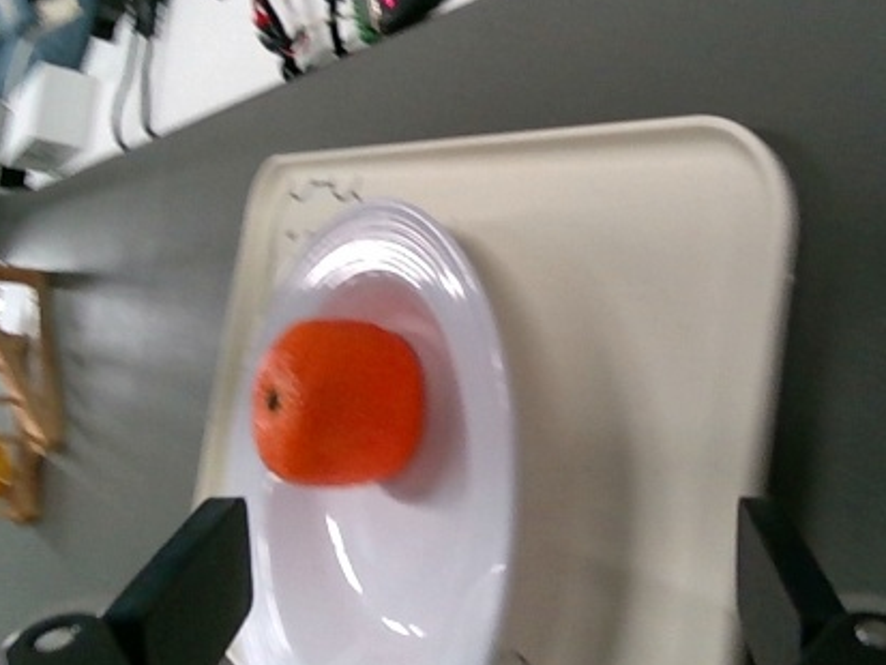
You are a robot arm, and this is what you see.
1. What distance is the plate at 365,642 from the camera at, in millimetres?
353 millimeters from the camera.
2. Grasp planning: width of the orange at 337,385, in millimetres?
About 68 millimeters, judging by the image.
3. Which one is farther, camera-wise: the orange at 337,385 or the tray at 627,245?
The orange, by depth.
